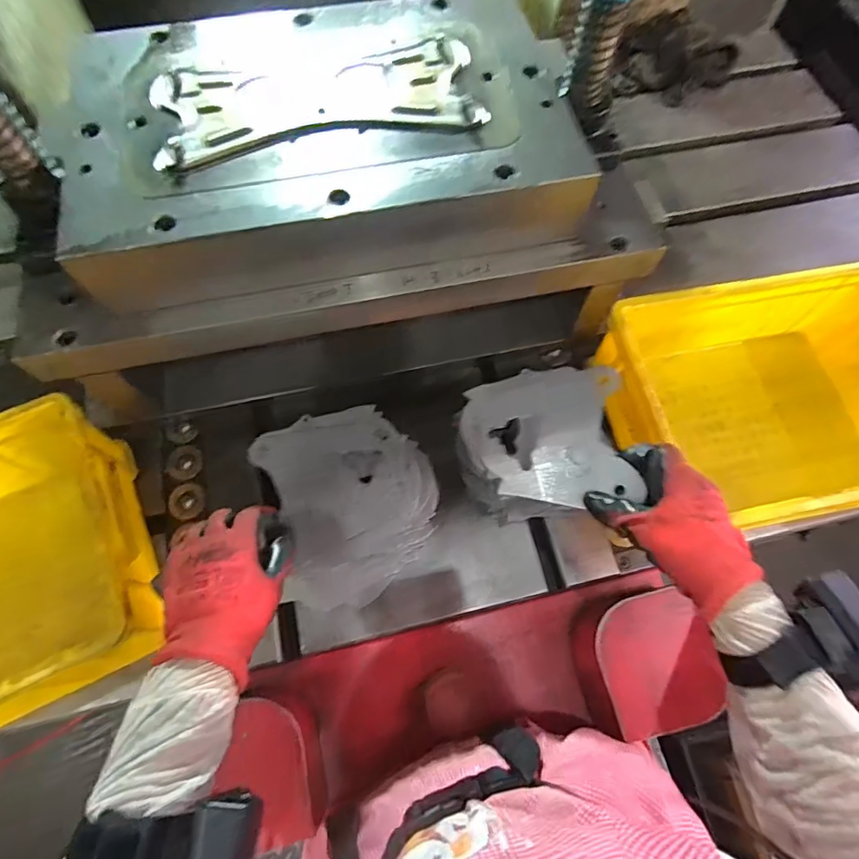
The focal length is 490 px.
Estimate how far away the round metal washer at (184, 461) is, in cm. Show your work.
Edge pixels: (165, 464), (203, 464)
True size ≈ 4.7 cm
Apparent size = 203 − 165 = 38 px
Distance = focal length × true size / apparent size = 490 × 4.7 / 38 = 60.6 cm
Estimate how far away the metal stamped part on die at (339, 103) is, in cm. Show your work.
Edge pixels: (151, 161), (486, 107)
True size ≈ 32.5 cm
Apparent size = √((486 − 151)² + (161 − 107)²) = 339 px
Distance = focal length × true size / apparent size = 490 × 32.5 / 339 = 47.0 cm
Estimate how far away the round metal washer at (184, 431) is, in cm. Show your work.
Edge pixels: (165, 432), (199, 432)
True size ≈ 4.3 cm
Apparent size = 199 − 165 = 34 px
Distance = focal length × true size / apparent size = 490 × 4.3 / 34 = 62.0 cm
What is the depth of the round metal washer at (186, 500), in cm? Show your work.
Edge pixels: (186, 482), (186, 521)
True size ≈ 4.7 cm
Apparent size = 521 − 482 = 39 px
Distance = focal length × true size / apparent size = 490 × 4.7 / 39 = 59.1 cm
